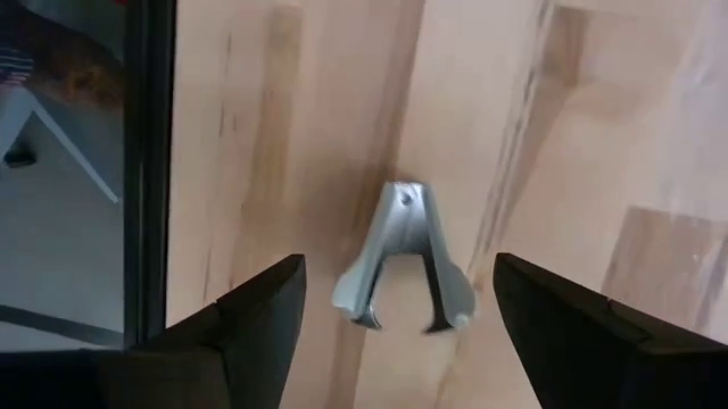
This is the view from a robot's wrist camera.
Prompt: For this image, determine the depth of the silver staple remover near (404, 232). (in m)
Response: About 0.137 metres

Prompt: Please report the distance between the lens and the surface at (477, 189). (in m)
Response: About 0.142 metres

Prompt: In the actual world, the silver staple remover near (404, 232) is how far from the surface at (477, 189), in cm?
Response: About 3.3 centimetres

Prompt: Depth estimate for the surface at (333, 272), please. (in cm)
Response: About 15.7 centimetres

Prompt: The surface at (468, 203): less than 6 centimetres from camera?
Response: Nope

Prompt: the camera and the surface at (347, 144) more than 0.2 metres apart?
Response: Nope

